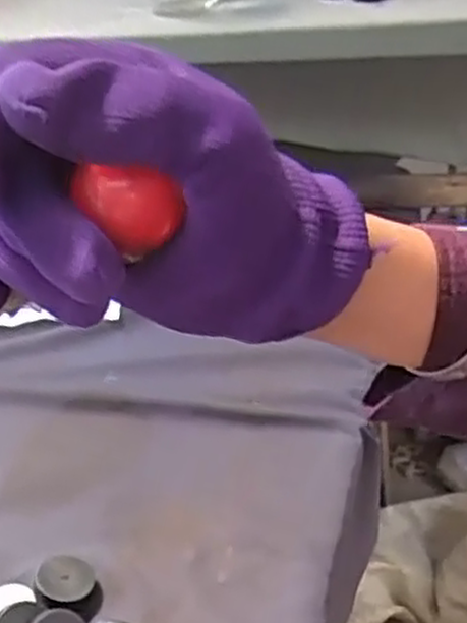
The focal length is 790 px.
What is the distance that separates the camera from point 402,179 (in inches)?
28.55

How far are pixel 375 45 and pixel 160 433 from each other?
0.330 metres

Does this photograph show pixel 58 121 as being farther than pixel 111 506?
No

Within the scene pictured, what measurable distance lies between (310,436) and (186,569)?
12.4cm

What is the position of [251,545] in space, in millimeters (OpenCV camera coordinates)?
(10, 136, 454)

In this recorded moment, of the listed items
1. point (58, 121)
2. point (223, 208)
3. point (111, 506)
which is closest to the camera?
point (58, 121)

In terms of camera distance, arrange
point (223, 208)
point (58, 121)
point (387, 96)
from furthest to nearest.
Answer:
point (387, 96) > point (223, 208) > point (58, 121)

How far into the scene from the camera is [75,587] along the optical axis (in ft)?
1.404

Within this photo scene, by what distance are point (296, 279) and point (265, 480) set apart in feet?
0.880

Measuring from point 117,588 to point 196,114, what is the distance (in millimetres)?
321

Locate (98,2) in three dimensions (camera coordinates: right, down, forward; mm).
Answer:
(-132, -295, 776)

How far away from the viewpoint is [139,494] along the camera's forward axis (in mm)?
484

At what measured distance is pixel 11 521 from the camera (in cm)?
48.2

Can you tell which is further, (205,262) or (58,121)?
(205,262)

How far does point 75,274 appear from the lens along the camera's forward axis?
0.693 ft

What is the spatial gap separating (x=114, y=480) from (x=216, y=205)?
1.047 ft

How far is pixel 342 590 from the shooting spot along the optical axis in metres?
0.556

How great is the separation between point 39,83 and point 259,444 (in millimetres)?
366

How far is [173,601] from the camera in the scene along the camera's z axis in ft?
1.418

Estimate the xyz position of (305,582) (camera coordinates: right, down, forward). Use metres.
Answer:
(0.039, 0.150, 0.430)

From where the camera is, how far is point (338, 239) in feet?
0.839

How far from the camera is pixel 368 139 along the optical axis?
31.45 inches

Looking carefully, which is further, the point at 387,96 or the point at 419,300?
the point at 387,96
